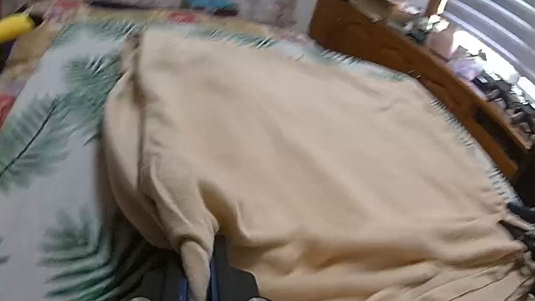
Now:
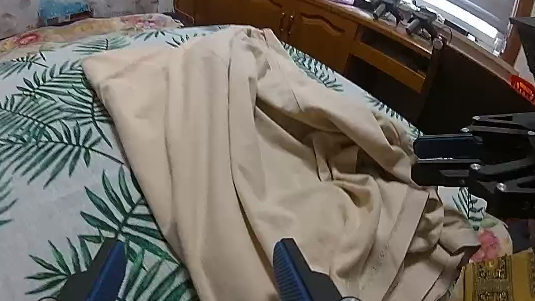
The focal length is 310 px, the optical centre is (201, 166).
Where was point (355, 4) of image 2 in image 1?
[473, 82]
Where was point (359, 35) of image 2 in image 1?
[471, 112]
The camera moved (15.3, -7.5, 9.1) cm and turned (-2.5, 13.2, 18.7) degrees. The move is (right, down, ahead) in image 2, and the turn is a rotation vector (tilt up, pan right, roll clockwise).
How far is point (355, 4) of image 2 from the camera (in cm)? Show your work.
Match in image 1: (473, 82)
Lens distortion: too large to triangulate
Depth ≈ 129.0 cm
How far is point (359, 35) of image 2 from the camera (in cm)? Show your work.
Match in image 1: (471, 112)
Lens distortion: too large to triangulate
Depth ≈ 115.0 cm
